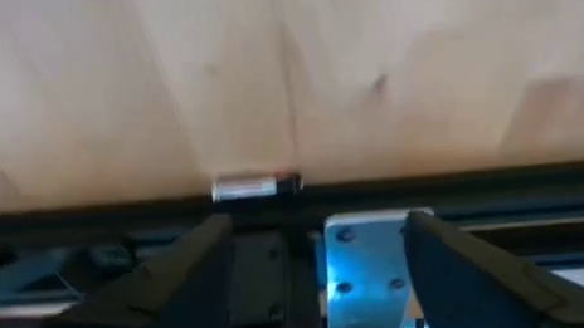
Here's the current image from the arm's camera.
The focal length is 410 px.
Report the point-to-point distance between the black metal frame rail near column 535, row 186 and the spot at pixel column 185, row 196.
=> distance from the black metal frame rail near column 535, row 186 to the spot at pixel column 185, row 196 is roughly 170 mm
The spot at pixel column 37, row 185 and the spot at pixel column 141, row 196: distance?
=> The estimated distance from the spot at pixel column 141, row 196 to the spot at pixel column 37, row 185 is 50 mm.
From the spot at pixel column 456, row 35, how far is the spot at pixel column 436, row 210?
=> The actual distance between the spot at pixel column 456, row 35 and the spot at pixel column 436, row 210 is close to 83 mm.
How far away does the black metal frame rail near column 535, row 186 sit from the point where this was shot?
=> The black metal frame rail near column 535, row 186 appears at a camera distance of 197 mm.
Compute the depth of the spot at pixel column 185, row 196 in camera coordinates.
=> The distance from the camera to the spot at pixel column 185, row 196 is 207 mm.
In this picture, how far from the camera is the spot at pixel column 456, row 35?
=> In this image, the depth of the spot at pixel column 456, row 35 is roughly 148 mm.
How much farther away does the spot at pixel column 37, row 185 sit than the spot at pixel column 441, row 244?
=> From the viewpoint, the spot at pixel column 37, row 185 is farther than the spot at pixel column 441, row 244 by approximately 110 mm.
